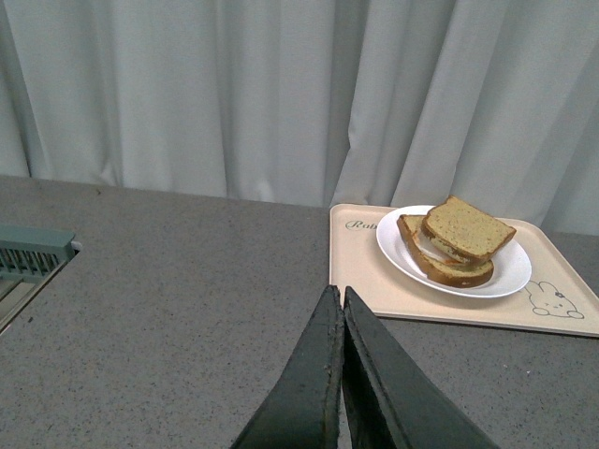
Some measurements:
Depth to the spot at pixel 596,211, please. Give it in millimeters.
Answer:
660
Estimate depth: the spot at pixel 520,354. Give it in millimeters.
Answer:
440
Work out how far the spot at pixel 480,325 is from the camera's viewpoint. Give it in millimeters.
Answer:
467
